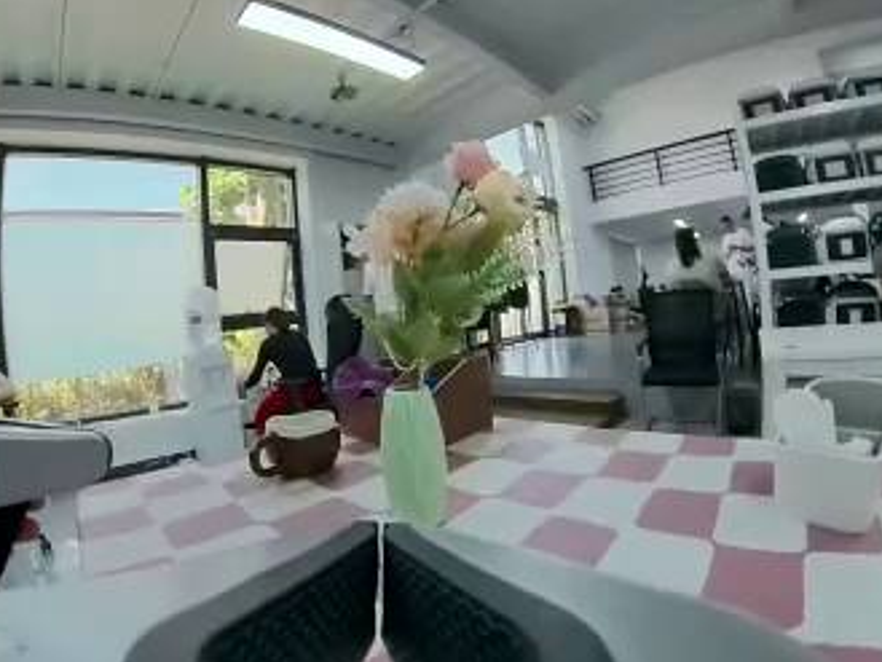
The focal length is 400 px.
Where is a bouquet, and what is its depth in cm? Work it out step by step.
Pixel: (438, 255)
Opposite edges: (381, 200), (486, 305)
Span in the image = sqrt((486 - 381)^2 + (305 - 200)^2) = 148 px
Real span: about 12.1 cm
Distance from the camera = focal length * real span / span in the image = 400 * 12.1 / 148 = 32.7 cm
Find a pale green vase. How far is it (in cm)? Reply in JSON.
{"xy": [414, 451], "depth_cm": 31.7}
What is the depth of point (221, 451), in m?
2.816
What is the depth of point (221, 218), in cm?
348.9
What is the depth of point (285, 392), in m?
2.631
